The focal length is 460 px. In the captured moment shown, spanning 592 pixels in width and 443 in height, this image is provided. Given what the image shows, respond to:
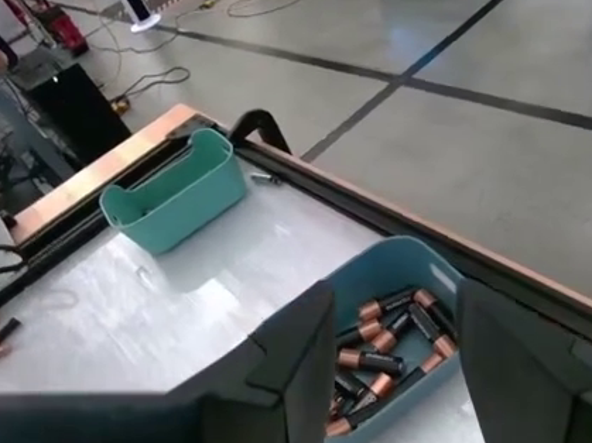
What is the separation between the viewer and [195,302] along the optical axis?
0.48 m

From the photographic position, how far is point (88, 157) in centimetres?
238.3

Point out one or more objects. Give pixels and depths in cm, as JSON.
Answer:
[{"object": "blue bin", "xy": [431, 278], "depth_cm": 34.6}, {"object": "cells", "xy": [379, 347], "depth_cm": 33.9}]

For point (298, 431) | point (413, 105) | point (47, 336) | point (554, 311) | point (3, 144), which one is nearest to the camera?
point (298, 431)

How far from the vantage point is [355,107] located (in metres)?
2.24

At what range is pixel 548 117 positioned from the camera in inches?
66.34

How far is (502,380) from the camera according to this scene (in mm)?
77

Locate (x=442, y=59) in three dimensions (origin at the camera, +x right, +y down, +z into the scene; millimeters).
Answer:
(754, -830, 2261)

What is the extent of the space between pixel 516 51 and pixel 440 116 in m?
0.58

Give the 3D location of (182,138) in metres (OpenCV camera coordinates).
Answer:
(-0.162, -0.121, 0.695)

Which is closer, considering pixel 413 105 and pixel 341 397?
pixel 341 397

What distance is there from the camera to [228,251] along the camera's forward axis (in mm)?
511

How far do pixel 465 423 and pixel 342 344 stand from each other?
107 mm

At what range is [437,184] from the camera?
1658 mm

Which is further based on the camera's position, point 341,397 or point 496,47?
point 496,47

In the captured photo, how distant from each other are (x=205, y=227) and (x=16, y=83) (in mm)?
2182

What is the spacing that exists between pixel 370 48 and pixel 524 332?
278.2 centimetres

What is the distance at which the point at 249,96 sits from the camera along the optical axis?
272.2 centimetres
